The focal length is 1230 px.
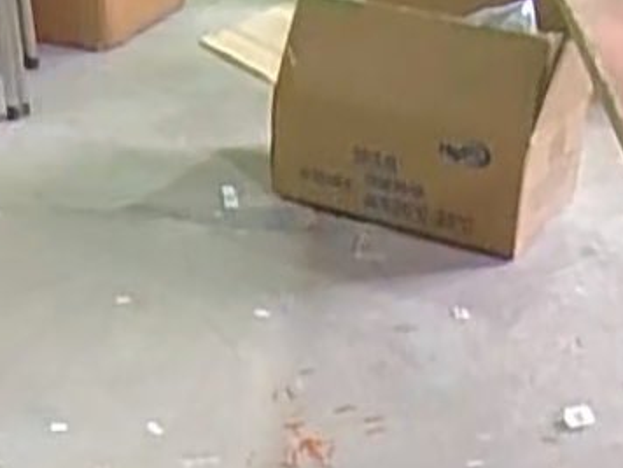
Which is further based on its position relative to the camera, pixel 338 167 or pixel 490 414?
pixel 338 167

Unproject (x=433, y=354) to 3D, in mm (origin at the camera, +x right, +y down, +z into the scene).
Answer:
(143, 142, 1458)

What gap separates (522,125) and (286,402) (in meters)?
0.504

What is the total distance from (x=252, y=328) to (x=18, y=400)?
299 mm

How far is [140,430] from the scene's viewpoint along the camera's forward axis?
1.327 m

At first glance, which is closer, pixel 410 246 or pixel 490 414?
pixel 490 414

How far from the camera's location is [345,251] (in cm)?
165.7

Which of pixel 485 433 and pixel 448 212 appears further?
pixel 448 212

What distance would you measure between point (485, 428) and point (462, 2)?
798 millimetres

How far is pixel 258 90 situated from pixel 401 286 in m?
0.590

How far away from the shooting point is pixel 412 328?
1513 mm

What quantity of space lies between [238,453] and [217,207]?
52.0 centimetres

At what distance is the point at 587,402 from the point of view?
1370mm

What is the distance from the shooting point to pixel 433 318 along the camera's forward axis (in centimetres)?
152.9

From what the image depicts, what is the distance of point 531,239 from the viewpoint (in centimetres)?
166.8

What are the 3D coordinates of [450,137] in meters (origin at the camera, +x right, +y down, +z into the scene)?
(0.185, -0.129, 1.641)

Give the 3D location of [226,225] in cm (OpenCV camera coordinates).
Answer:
(-12.0, -1.3, 173.6)

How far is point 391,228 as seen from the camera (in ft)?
5.658

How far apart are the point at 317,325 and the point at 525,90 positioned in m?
0.399

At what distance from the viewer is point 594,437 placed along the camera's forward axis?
131.4 cm

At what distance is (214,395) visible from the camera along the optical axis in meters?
1.388
